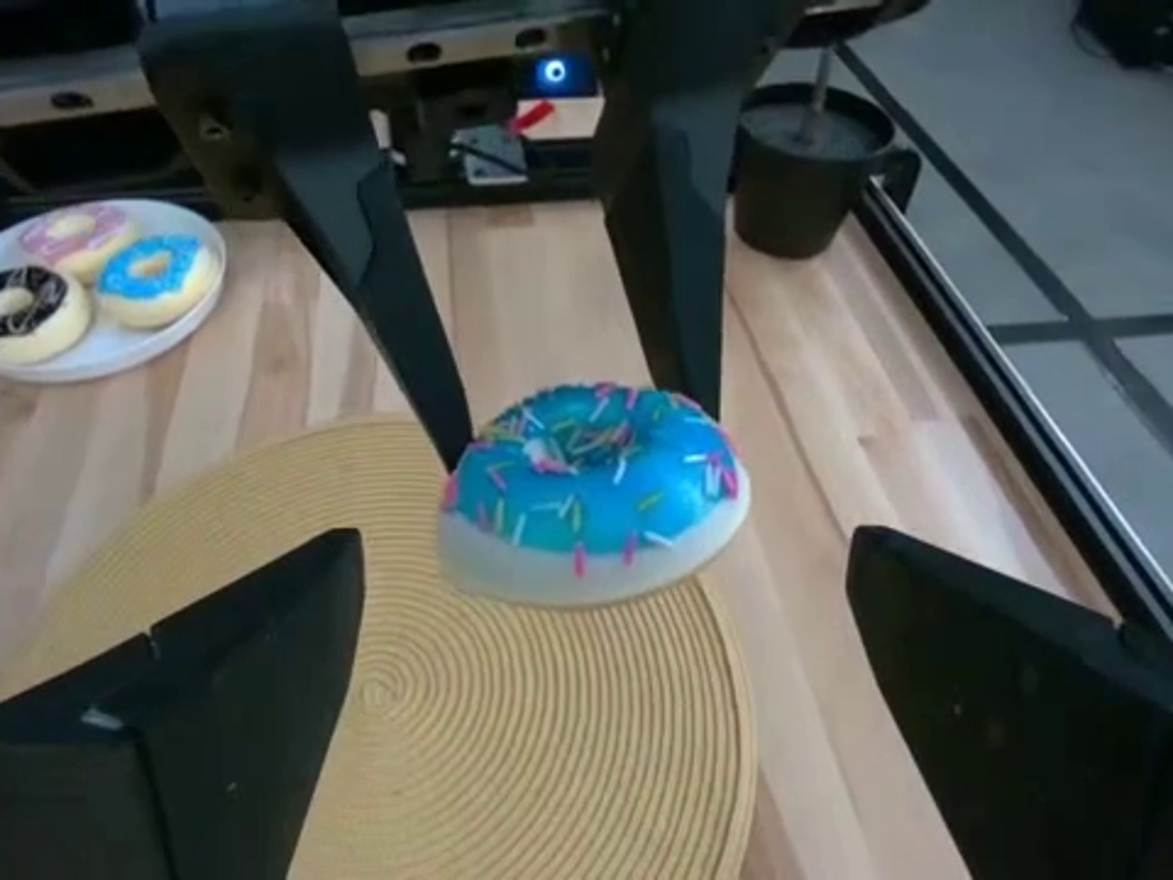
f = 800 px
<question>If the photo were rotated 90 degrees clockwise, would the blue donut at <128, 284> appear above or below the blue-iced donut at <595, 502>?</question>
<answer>above</answer>
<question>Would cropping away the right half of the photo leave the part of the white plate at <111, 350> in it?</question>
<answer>yes</answer>
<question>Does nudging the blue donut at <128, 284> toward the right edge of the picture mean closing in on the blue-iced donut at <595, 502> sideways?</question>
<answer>yes</answer>
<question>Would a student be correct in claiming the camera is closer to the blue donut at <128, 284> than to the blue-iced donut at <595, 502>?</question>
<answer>no</answer>
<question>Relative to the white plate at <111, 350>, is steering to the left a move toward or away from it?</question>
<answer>toward</answer>
